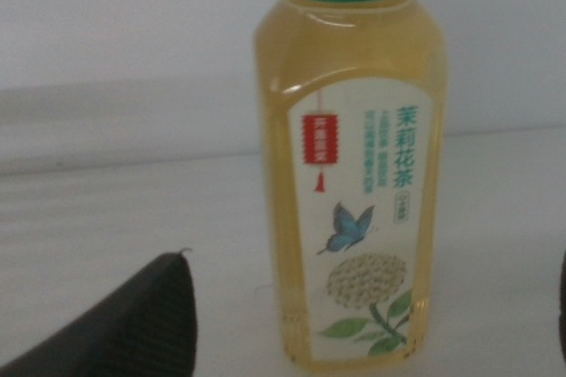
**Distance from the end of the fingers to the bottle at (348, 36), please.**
7.9 cm

